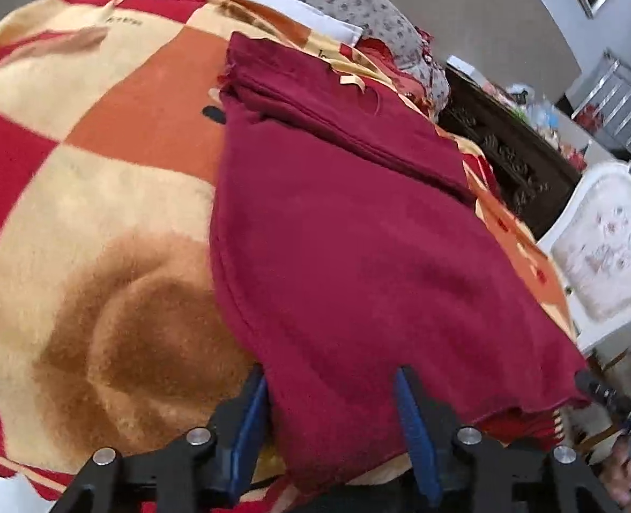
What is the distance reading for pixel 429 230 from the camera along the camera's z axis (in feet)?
0.932

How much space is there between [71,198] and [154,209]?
44mm

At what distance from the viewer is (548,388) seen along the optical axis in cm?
20.0

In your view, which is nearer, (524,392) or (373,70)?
(524,392)

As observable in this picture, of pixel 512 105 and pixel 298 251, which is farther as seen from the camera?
pixel 512 105

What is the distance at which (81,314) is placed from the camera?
9.3 cm

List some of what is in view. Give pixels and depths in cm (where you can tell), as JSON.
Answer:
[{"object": "white pillow", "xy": [304, 14], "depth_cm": 85.8}, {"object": "white chair", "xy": [626, 246]}, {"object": "dark carved cabinet", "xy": [507, 151], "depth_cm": 118.5}, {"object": "dark bar", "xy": [626, 408]}, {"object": "maroon garment", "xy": [363, 246], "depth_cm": 20.7}]

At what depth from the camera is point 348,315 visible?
6.16 inches

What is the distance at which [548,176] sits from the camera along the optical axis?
1018mm

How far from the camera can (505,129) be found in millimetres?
1189

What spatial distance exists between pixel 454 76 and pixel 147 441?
184.1 cm

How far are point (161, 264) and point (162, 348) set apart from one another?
3.9 centimetres

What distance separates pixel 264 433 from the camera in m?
0.096

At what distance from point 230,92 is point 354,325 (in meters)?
0.262

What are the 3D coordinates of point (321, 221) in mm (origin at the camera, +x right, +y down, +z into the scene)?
(4, -22, 207)

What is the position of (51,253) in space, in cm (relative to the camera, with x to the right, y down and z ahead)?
(-10.0, -0.4, 9.5)

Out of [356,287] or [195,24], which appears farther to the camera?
[195,24]

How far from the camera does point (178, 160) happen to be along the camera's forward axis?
0.185 metres
